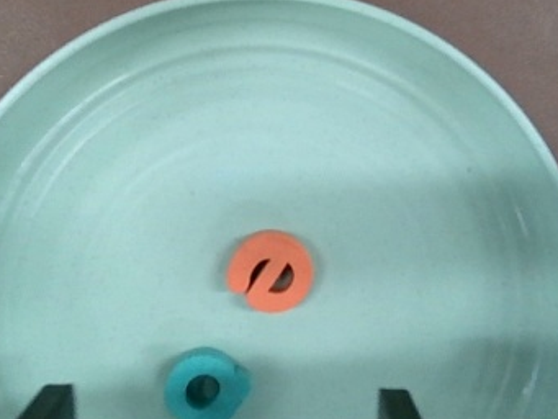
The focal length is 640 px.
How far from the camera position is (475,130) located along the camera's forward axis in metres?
0.19

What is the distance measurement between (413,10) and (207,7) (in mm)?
70

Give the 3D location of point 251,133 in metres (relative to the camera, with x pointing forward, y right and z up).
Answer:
(0.198, -0.009, 0.024)

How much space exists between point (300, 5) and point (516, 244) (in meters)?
0.10

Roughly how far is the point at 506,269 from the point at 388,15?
88 mm

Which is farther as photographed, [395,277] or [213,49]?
[395,277]

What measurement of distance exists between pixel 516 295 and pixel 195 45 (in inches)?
4.97

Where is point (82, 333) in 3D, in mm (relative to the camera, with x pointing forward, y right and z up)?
(201, -62, -39)

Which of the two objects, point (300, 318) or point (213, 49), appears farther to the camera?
point (300, 318)

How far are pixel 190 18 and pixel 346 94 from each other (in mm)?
53

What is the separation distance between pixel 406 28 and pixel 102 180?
10.2 centimetres

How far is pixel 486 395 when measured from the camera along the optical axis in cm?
20.7

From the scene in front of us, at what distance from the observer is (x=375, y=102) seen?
19.5cm

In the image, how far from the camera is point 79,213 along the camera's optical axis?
0.642ft

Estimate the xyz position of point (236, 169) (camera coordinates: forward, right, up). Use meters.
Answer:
(0.199, -0.013, 0.013)

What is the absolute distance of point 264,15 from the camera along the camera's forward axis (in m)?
0.18

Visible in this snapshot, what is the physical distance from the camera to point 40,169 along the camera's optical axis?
188 mm

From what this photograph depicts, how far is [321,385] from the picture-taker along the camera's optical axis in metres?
0.21

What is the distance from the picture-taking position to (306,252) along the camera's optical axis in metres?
0.20

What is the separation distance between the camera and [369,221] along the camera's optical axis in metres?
0.20
